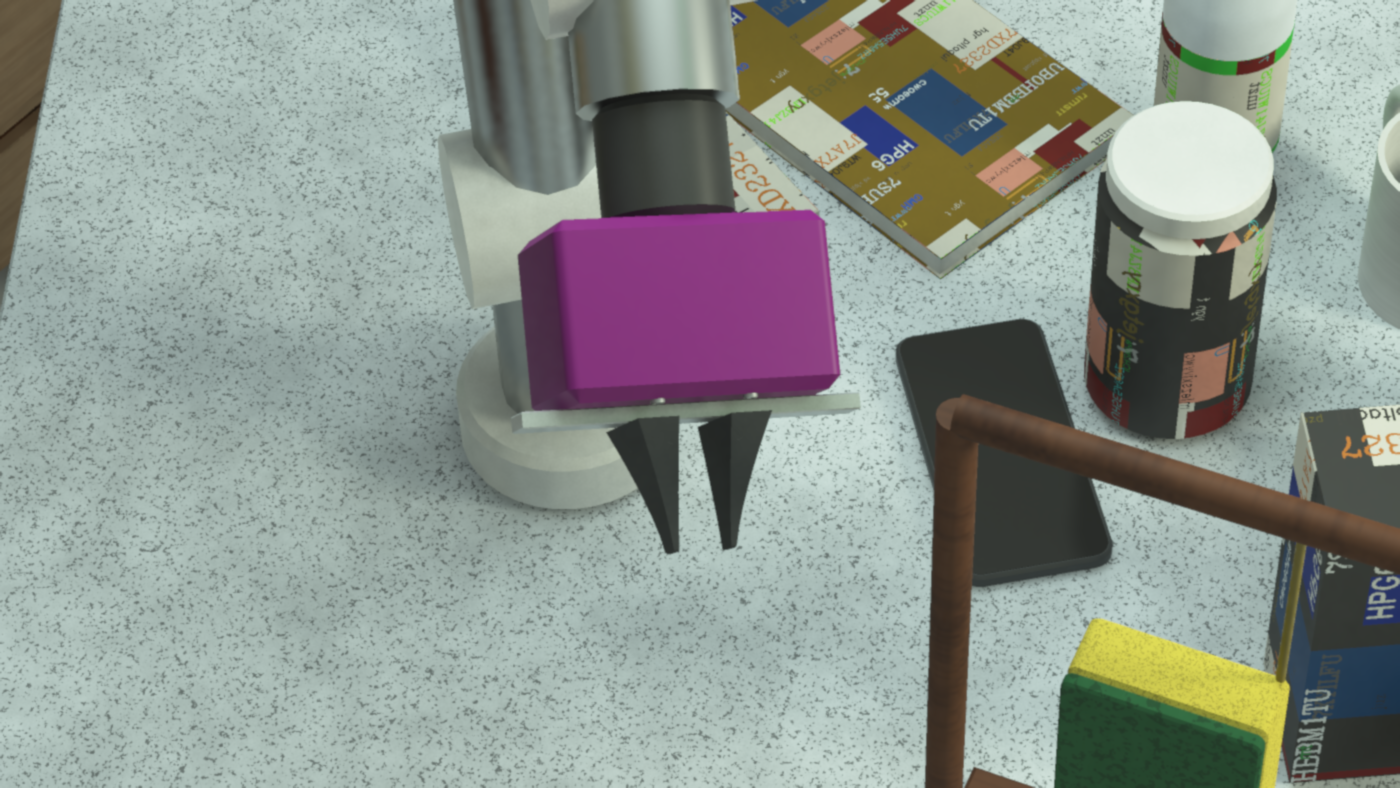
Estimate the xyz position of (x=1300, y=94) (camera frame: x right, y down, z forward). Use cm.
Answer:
(29.4, -14.7, 181.6)

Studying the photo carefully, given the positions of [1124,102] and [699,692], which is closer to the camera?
[699,692]

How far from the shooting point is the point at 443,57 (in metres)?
1.849

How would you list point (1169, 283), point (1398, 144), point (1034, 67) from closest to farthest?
point (1169, 283)
point (1398, 144)
point (1034, 67)

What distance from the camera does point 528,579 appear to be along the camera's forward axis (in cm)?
163.8

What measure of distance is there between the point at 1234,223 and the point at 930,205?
21.9cm

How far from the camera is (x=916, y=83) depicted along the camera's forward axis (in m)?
1.807

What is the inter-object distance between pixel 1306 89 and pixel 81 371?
0.609m

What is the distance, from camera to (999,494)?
165.0 centimetres

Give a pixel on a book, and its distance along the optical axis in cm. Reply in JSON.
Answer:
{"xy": [918, 115], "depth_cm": 179.3}

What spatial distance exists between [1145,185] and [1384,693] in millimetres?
238

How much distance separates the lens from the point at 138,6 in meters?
1.879

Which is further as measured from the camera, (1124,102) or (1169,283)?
(1124,102)

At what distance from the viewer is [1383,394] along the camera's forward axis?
1.692m

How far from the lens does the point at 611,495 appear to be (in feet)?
5.435

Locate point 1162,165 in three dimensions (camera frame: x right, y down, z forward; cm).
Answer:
(19.8, -9.8, 158.3)

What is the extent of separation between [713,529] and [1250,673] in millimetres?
410

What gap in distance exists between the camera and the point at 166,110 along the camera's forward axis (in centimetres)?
183.1
